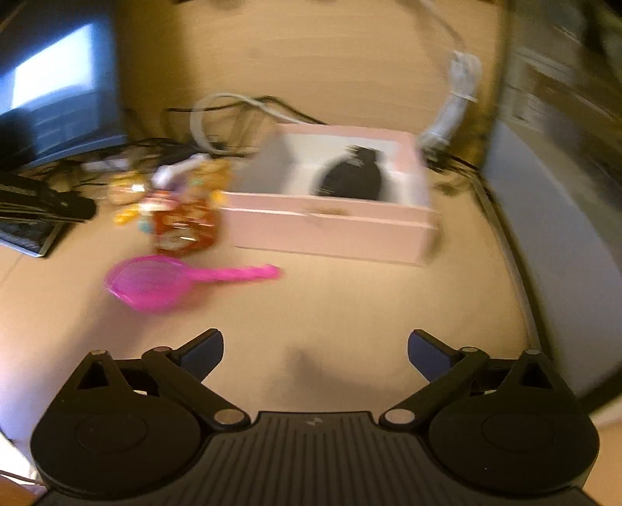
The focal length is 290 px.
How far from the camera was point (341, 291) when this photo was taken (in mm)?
272

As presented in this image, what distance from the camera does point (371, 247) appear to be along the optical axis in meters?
0.279

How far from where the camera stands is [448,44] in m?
0.304

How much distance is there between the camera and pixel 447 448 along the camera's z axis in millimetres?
44

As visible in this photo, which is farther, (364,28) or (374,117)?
(374,117)

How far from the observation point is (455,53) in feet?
0.927

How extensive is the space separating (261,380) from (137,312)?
15.4 cm

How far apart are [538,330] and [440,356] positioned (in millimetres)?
174

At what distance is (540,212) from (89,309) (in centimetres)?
48.2

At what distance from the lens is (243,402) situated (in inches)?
7.91

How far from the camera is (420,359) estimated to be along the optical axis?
11.5 cm

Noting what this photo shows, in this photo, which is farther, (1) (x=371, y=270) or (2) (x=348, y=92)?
(2) (x=348, y=92)

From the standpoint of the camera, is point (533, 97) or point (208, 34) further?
point (208, 34)

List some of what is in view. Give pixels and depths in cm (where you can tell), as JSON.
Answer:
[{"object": "red packet", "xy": [182, 225], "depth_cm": 31.8}, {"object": "pink plastic scoop", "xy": [156, 280]}, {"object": "lit screen", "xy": [54, 82]}, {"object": "pink open box", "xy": [330, 229], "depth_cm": 27.3}]

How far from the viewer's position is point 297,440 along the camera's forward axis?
5.0 cm

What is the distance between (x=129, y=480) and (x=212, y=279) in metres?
0.260

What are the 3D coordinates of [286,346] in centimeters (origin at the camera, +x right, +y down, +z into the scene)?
(-2.4, 6.9, 23.4)

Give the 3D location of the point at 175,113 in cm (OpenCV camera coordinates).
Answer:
(-27.2, -29.0, 46.7)
